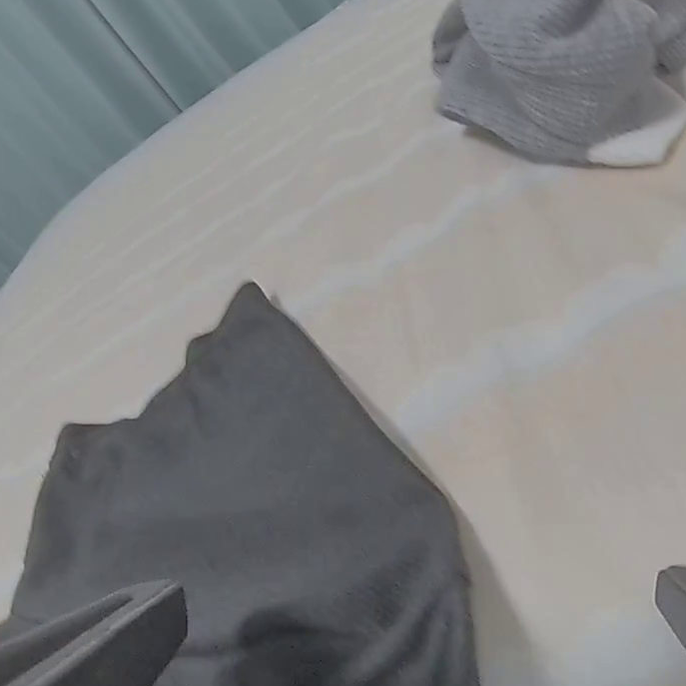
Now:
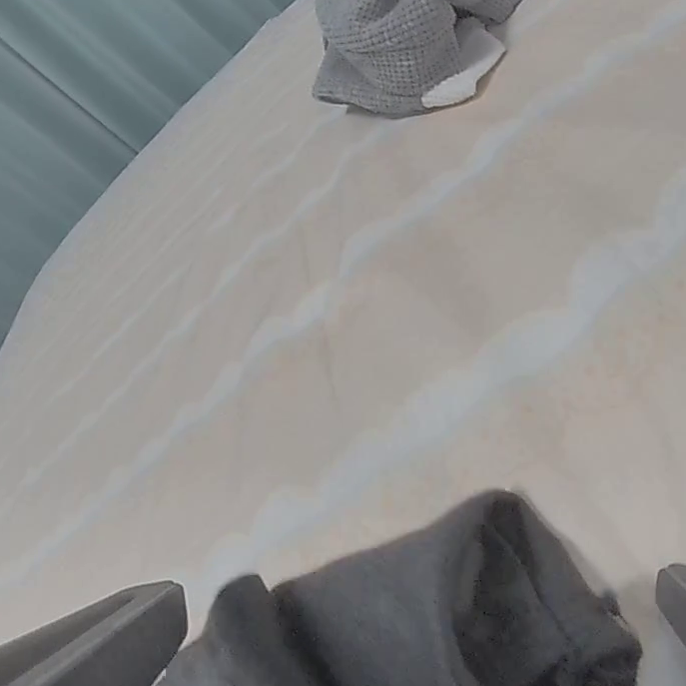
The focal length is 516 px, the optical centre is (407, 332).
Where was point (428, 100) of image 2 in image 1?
[597, 153]
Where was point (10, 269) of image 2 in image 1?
[30, 203]
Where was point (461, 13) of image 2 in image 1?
[653, 54]
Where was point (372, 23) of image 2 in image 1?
[557, 41]
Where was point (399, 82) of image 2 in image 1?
[569, 123]
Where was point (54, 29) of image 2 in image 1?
out of view
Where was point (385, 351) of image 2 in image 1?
[546, 526]
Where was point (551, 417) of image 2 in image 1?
out of view
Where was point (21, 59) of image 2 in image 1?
out of view
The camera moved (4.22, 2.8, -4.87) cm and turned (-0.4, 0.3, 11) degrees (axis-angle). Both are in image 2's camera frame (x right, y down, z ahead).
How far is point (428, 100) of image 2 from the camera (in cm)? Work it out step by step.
Match in image 1: (597, 153)
Lens distortion: too large to triangulate
Depth ≈ 21.4 cm
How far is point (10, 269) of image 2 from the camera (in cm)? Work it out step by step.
Match in image 1: (30, 203)
Lens distortion: too large to triangulate
Depth ≈ 151.6 cm
